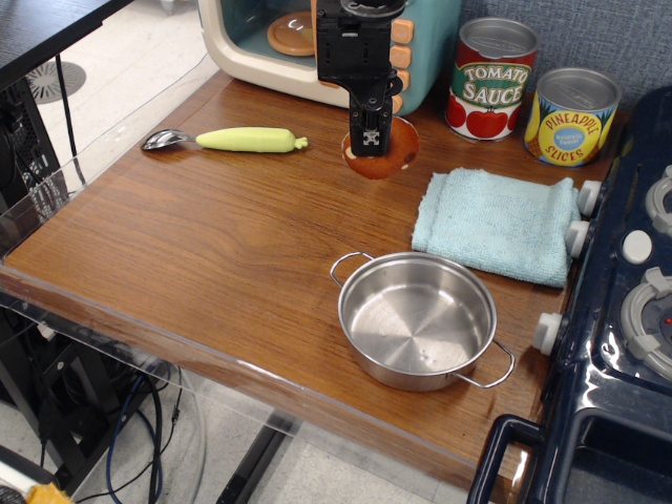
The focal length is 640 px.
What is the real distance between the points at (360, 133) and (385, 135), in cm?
2.0
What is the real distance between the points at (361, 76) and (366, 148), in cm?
5.7
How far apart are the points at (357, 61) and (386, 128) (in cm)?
5.0
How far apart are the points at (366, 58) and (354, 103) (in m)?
0.031
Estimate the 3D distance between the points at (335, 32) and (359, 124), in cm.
6.4
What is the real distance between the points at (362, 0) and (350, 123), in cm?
8.0
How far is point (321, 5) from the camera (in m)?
0.399
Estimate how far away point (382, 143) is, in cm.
44.7
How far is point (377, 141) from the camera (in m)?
0.413
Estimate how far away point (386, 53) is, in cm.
40.8
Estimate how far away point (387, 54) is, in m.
0.409
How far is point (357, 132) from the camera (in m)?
0.439
